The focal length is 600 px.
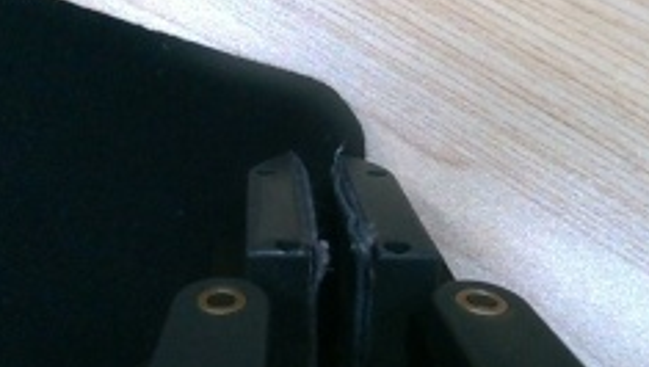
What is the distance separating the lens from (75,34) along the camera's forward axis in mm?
109

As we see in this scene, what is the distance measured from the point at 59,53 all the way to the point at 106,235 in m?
0.038

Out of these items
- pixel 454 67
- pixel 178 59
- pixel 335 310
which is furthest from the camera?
pixel 454 67

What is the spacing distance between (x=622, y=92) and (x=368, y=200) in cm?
7.3

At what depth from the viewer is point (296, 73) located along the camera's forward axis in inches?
4.94

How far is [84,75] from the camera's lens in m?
0.104

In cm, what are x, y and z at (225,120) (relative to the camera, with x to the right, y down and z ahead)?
(-1.7, -1.1, 10.2)

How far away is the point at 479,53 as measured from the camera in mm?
131

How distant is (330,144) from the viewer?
0.339 feet

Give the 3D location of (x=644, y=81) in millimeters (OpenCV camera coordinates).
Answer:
(66, -21, 132)

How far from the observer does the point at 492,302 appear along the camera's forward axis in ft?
0.242

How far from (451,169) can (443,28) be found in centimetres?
3.2

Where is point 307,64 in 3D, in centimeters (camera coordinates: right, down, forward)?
(-0.4, -2.5, 12.7)

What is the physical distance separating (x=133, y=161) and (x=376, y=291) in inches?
1.83

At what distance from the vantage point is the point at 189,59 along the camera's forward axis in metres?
0.112

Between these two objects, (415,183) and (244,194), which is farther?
(415,183)

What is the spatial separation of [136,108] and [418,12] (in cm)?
6.6

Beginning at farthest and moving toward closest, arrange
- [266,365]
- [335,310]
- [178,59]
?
[178,59]
[335,310]
[266,365]

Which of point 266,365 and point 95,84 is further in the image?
point 95,84

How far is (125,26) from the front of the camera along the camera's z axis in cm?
12.2

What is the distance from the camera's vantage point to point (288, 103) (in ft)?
0.349

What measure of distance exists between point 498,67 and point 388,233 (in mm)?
66

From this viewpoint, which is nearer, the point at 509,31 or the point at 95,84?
the point at 95,84
